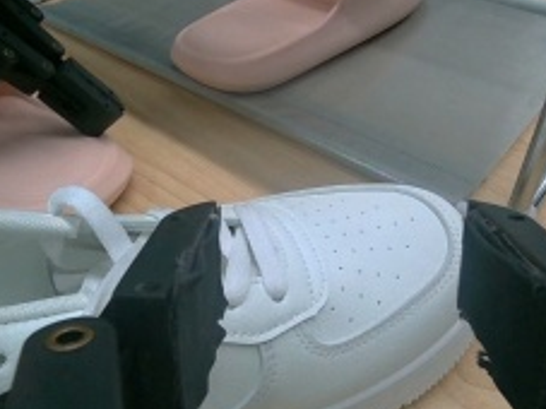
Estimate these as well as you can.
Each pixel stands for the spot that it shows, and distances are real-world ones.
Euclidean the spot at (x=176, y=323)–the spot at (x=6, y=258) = 133 mm.
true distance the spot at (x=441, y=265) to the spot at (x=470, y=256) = 95 mm.
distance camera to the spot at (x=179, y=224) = 96 mm.
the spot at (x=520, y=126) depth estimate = 324 mm.
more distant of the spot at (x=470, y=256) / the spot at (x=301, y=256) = The spot at (x=301, y=256).
